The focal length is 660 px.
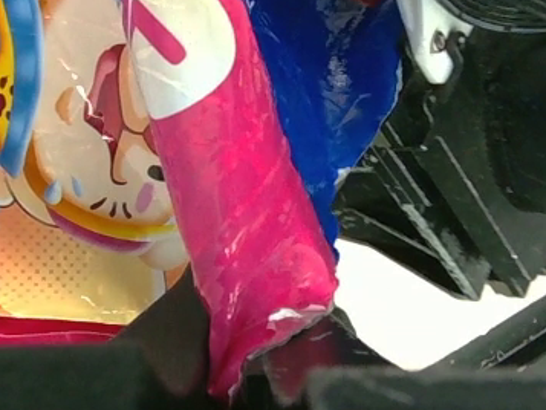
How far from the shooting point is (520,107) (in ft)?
0.554

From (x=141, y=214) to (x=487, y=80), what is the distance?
0.318 feet

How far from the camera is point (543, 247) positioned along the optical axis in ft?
0.673

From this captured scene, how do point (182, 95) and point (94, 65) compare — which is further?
point (94, 65)

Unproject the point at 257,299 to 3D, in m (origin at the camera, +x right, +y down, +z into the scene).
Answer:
(-0.002, 0.013, 0.097)

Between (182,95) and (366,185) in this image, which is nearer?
(182,95)

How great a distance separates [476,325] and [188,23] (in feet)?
1.298

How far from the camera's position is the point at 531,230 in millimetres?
199

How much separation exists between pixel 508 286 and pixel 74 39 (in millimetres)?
150

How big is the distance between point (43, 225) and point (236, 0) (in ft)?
0.237

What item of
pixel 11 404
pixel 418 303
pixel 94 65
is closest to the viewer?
pixel 11 404

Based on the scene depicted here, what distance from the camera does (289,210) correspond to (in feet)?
0.337

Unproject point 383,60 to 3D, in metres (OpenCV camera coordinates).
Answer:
(0.026, -0.034, 0.156)

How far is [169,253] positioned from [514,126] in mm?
93

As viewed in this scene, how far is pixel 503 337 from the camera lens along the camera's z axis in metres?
0.465

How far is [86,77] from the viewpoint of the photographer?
5.27 inches

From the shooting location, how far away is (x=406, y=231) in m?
0.227

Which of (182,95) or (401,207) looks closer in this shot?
(182,95)

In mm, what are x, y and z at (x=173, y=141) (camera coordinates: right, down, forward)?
(-15, -9, 97)

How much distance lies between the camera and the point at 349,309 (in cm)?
40.2

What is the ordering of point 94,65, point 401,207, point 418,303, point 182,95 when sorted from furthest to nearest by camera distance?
point 418,303
point 401,207
point 94,65
point 182,95

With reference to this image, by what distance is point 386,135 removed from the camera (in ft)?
0.559

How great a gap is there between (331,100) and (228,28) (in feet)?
0.176
